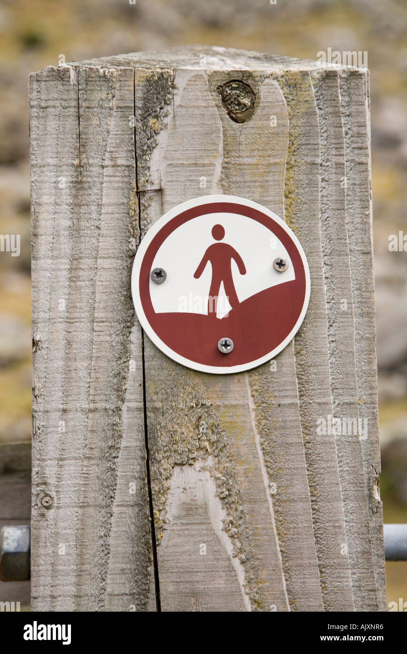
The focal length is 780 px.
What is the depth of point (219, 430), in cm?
33.6
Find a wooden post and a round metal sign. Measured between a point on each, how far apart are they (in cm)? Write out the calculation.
Wooden post: pixel (167, 414), depth ≈ 33.7 cm
Round metal sign: pixel (220, 284), depth ≈ 34.1 cm
Gap across the image ≈ 6.1 cm
Depth gap = 34.1 − 33.7 = 0.4 cm
Total distance = √(gap across the image² + depth gap²) = √(6.1² + 0.4²) = 6.1 cm
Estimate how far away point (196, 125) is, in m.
0.343
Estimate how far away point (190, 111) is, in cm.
34.3
